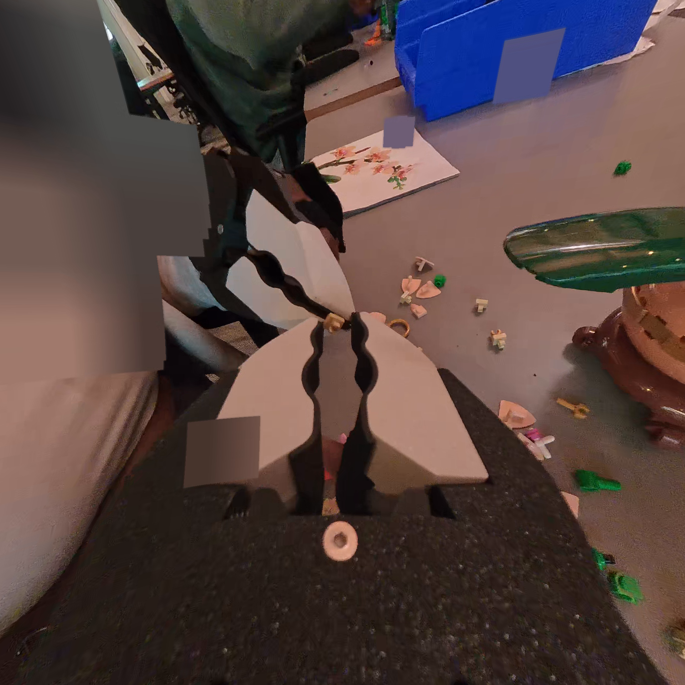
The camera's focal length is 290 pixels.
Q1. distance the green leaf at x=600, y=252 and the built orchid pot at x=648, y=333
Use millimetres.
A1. 61

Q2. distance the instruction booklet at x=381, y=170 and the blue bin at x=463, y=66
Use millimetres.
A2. 170

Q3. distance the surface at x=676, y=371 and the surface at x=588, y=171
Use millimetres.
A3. 251

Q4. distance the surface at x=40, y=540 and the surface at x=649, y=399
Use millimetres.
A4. 321

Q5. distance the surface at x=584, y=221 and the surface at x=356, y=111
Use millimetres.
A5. 599

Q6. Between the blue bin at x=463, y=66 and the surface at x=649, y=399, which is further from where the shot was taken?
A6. blue bin at x=463, y=66

